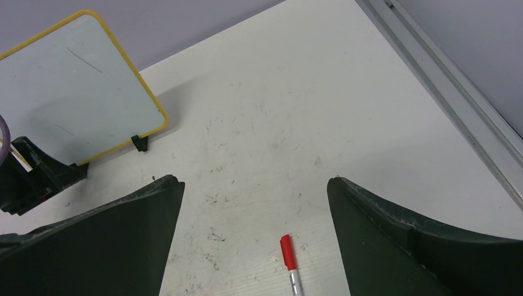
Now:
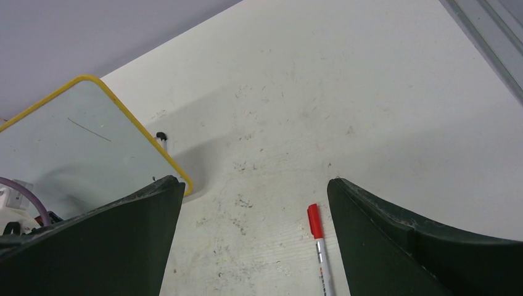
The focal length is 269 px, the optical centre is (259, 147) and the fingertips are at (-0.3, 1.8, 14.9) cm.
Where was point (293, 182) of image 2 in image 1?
[265, 213]
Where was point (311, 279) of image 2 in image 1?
out of view
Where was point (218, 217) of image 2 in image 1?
[190, 253]
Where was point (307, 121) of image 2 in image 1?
[277, 152]
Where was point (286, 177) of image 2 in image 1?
[258, 208]
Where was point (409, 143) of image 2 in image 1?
[371, 172]
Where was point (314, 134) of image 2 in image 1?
[284, 165]
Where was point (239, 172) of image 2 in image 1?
[211, 205]
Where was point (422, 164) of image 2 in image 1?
[384, 191]
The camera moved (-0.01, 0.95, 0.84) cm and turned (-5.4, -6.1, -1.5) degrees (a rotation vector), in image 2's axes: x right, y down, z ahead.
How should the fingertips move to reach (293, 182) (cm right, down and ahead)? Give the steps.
Same point in image 1: (265, 213)
Lens distortion: small
Corrected for the turn = (265, 213) rotated by (5.4, 6.1, 1.5) degrees = (292, 188)
Disparity in y = 188 - 182 = 6 px, too small to triangulate
Depth ≈ 37.0 cm
Right of the camera = (x - centre x) · depth / focal length = (293 - 259) · 37.0 / 269 = 4.7 cm
Down from the camera = (y - centre y) · depth / focal length = (182 - 147) · 37.0 / 269 = 4.8 cm
From the fingertips = (right, down, depth) - fingertips = (4.7, 4.8, 37.0) - (-0.3, 1.8, 14.9) = (5.0, 3.0, 22.1) cm
Between the fingers? no
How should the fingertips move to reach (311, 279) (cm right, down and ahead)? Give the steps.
Same point in image 1: out of view, so can't triangulate
Depth ≈ 31.4 cm
Right of the camera = (x - centre x) · depth / focal length = (311 - 259) · 31.4 / 269 = 6.1 cm
Down from the camera = (y - centre y) · depth / focal length = (279 - 147) · 31.4 / 269 = 15.4 cm
From the fingertips = (right, down, depth) - fingertips = (6.1, 15.4, 31.4) - (-0.3, 1.8, 14.9) = (6.4, 13.6, 16.5) cm
Between the fingers? no
